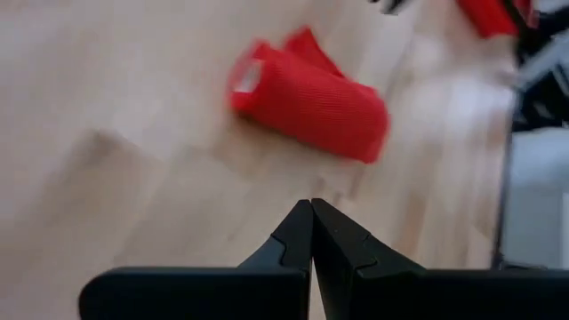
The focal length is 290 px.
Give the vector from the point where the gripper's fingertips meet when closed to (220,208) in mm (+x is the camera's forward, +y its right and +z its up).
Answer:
(62, -50, -8)

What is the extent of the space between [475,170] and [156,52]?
364 mm

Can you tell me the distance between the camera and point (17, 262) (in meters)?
0.121

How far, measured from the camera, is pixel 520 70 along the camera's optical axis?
1.536 feet

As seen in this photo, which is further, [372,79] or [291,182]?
[372,79]

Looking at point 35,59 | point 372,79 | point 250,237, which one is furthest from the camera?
point 372,79

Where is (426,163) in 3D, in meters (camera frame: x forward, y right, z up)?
(0.294, 0.143, 0.000)

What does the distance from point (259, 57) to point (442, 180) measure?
9.39 inches

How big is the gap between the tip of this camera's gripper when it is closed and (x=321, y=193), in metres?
0.106

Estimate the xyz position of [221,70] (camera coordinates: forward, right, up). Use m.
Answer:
(0.185, -0.042, 0.059)

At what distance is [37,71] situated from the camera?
134mm

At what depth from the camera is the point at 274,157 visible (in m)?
0.197

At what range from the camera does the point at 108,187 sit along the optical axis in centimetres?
14.3

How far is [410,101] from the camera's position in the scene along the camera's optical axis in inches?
11.60

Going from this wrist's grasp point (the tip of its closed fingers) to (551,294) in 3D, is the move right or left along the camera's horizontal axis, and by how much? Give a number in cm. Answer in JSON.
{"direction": "right", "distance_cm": 2.3}

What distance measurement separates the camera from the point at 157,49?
16.5cm

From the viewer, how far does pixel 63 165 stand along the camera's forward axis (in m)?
0.134

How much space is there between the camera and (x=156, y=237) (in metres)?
0.151

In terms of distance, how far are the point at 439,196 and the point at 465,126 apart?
113 millimetres

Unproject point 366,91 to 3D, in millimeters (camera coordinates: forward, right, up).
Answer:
(206, 58, 51)

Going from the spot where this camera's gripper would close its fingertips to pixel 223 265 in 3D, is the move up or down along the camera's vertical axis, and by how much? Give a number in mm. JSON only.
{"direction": "down", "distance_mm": 41}

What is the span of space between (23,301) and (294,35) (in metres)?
0.221

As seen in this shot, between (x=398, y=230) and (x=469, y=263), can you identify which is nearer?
(x=398, y=230)

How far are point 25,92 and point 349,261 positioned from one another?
15.9 centimetres

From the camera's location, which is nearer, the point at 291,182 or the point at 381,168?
the point at 291,182

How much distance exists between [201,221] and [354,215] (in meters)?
0.122

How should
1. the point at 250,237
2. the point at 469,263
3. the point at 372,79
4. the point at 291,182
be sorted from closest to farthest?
1. the point at 250,237
2. the point at 291,182
3. the point at 372,79
4. the point at 469,263
